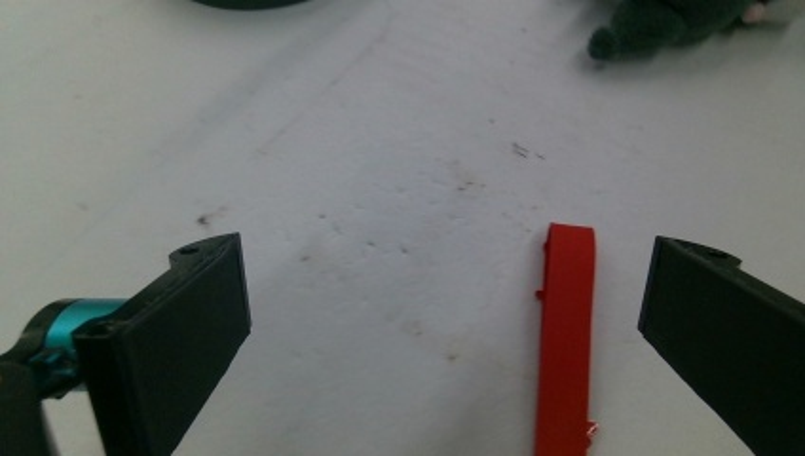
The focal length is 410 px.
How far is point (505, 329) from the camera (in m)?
0.156
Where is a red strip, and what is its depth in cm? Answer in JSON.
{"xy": [566, 432], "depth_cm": 13.5}
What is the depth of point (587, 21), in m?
0.239
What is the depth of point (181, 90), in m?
0.216
